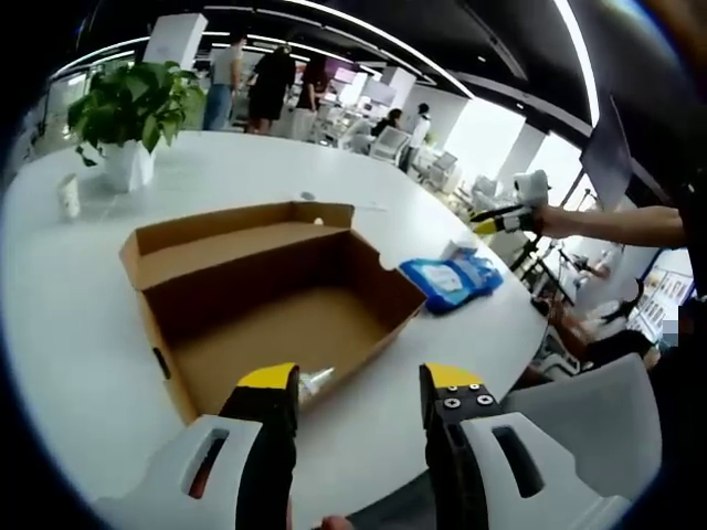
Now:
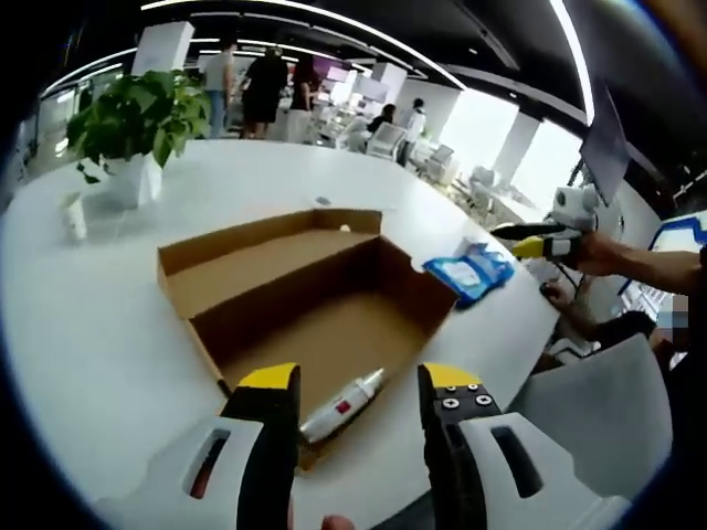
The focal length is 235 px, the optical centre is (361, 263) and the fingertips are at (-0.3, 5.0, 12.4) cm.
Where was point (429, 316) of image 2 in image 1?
[393, 316]
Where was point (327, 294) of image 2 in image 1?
[291, 286]
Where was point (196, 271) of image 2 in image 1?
[167, 252]
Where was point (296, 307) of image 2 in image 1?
[257, 295]
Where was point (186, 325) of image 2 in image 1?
[138, 296]
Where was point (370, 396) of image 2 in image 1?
[315, 395]
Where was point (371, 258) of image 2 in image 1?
[340, 253]
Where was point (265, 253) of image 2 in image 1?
[233, 239]
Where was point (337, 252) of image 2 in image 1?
[298, 241]
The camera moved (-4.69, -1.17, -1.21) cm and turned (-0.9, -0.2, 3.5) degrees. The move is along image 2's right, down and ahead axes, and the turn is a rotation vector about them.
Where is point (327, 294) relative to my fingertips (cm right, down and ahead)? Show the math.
In image 1: (291, 286)
Lens distortion: small
With the camera's turn undone = (291, 286) rotated by (0.9, 0.2, -3.5) degrees = (293, 286)
Shift in x = 293 - 327 = -34 px
Pixels from centre = 293 - 361 = -68 px
Depth = (focal length × move right - pixels from centre × move ahead) / shift = (235 × (-4.69) - (-68) × (-1.21)) / (-34) = (-1102.15 - 82.28) / (-34) = -1184.43 / (-34) = 34.8 cm
Right of the camera = (x - centre x) × depth / focal length = (327 - 361) × 34.8 / 235 = -5.0 cm
Down from the camera = (y - centre y) × depth / focal length = (294 - 263) × 34.8 / 235 = 4.6 cm
From the fingertips = (right, down, depth) - fingertips = (-5.0, 4.6, 34.8) - (-0.3, 5.0, 12.4) = (-4.7, -0.4, 22.4) cm
Between the fingers? no
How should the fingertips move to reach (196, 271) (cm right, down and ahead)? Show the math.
In image 1: (167, 252)
Lens distortion: too large to triangulate
Depth by eye ≈ 25.2 cm
Right of the camera ≈ -21.8 cm
Down from the camera ≈ 1.0 cm
From the fingertips = (right, down, depth) - fingertips = (-21.8, 1.0, 25.2) - (-0.3, 5.0, 12.4) = (-21.5, -4.0, 12.8) cm
Between the fingers? no
